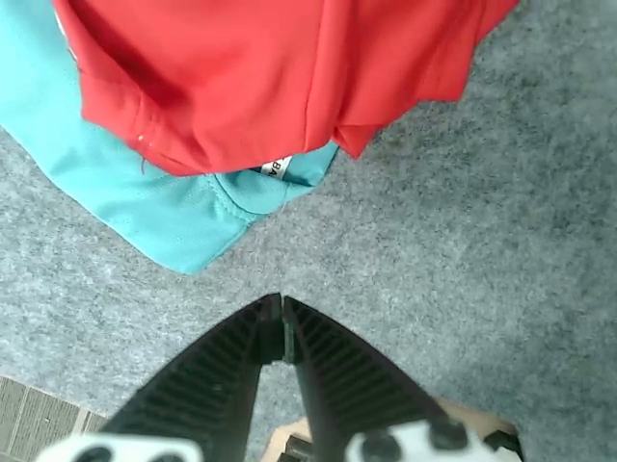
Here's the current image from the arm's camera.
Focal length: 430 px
| the spot at (x=472, y=425) depth (from camera) | 23 centimeters |
| camera-nearest of the spot at (x=599, y=59) and the spot at (x=106, y=256) | the spot at (x=599, y=59) |
| the teal shirt @ (x=146, y=192) range from camera | 17 centimeters |
